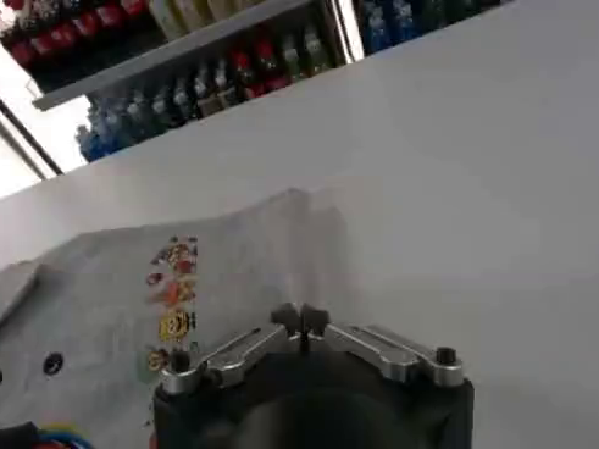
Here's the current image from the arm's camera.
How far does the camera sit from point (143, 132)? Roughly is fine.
128 cm
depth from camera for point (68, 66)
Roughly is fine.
116 cm
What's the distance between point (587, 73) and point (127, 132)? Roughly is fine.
123 cm
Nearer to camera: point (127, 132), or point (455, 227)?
Point (455, 227)
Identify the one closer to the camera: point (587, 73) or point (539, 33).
Point (587, 73)
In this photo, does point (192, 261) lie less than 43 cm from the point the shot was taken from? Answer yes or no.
Yes
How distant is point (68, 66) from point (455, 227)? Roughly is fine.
128 cm
